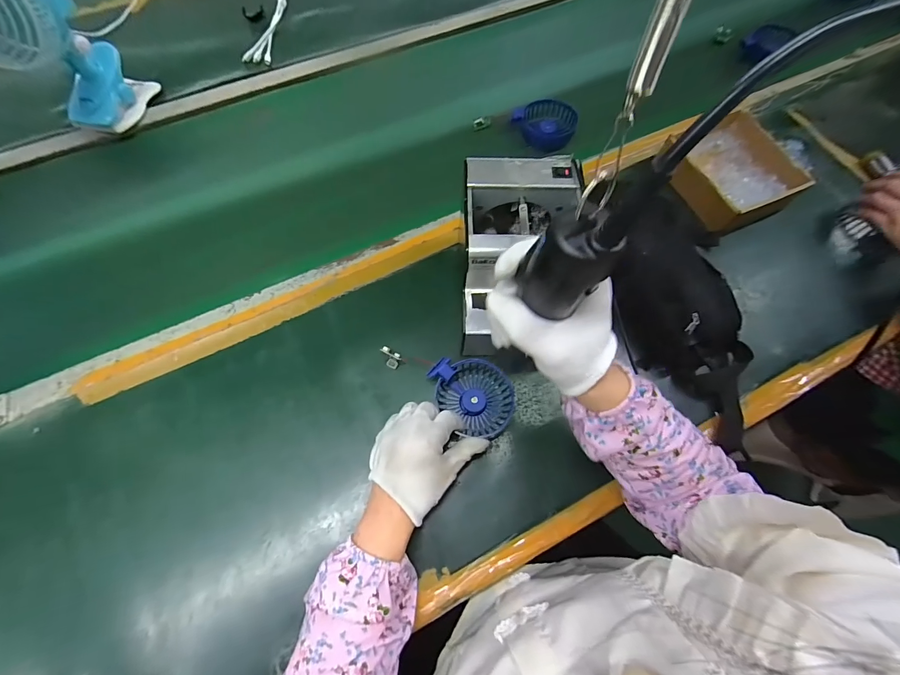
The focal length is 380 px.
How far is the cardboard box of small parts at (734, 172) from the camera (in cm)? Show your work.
Edge pixels: (699, 220), (779, 144)
Real size ≈ 15.5 cm
Size in the image = √((779 - 699)² + (220 - 144)²) = 110 px
Distance from the camera = focal length × real size / size in the image = 380 × 15.5 / 110 = 53.5 cm
